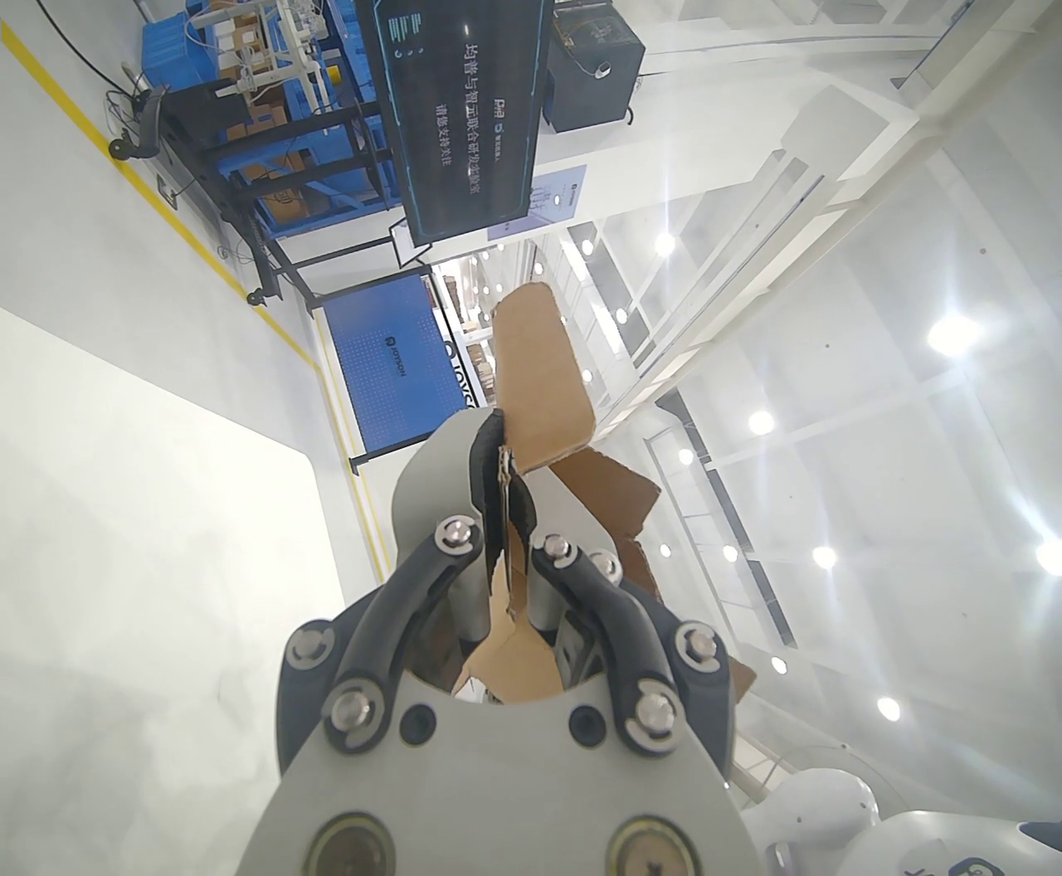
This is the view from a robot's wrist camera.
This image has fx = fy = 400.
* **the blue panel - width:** 0.85 meters
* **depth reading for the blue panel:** 3.27 meters
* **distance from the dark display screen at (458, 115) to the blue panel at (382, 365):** 1.90 meters
